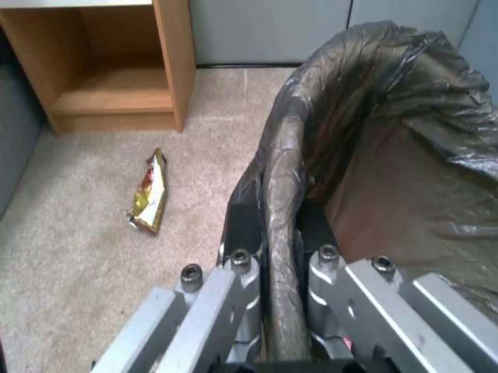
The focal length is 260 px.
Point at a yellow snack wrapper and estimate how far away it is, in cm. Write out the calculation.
Pixel: (146, 213)
Endpoints: (140, 227), (163, 156)
Size in pixels = √((163 - 140)² + (227 - 156)²) = 75 px
True size ≈ 17.9 cm
Depth = focal length × true size / size in pixels = 260 × 17.9 / 75 = 62.1 cm
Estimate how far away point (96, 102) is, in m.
0.787
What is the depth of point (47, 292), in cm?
50.8
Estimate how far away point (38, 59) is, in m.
0.705
